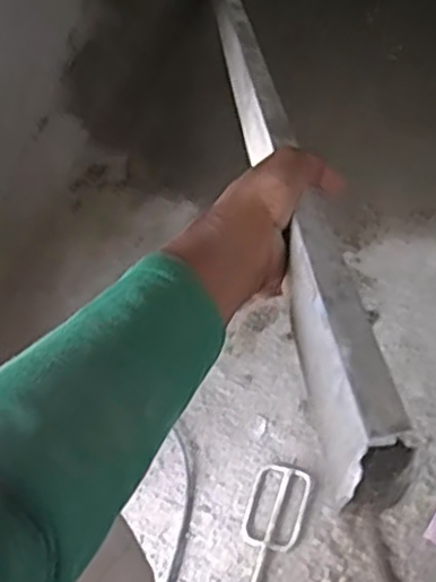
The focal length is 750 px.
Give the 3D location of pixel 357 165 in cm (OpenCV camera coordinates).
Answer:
(21.5, -19.2, 120.2)

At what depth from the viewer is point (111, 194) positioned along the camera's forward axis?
1208 millimetres

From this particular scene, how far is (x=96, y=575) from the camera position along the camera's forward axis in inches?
15.88

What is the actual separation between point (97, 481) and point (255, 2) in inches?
52.14

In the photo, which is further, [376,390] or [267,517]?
[267,517]

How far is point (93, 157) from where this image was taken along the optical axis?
4.150 ft

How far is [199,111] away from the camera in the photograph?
1.283 m

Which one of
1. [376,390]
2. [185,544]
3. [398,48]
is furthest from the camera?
[398,48]

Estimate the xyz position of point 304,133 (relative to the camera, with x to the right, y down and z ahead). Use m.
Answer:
(0.137, -0.250, 1.244)

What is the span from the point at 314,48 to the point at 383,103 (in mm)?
183

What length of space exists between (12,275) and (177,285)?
2.406ft

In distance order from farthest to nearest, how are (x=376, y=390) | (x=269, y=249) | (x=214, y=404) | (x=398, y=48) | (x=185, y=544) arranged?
(x=398, y=48) > (x=214, y=404) > (x=185, y=544) > (x=269, y=249) > (x=376, y=390)

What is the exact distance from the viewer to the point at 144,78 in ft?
4.538

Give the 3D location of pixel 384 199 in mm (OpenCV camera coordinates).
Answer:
(248, -135, 1157)

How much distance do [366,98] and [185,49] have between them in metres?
0.343

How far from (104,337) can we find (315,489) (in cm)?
54.4

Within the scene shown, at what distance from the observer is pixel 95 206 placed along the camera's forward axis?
3.922ft

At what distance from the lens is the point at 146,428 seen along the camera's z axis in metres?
0.379

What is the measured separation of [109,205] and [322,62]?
0.484 m

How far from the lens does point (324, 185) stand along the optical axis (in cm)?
55.4

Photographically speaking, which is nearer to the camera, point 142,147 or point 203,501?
point 203,501

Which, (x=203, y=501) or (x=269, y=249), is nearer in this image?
(x=269, y=249)

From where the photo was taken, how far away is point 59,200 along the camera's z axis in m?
1.204
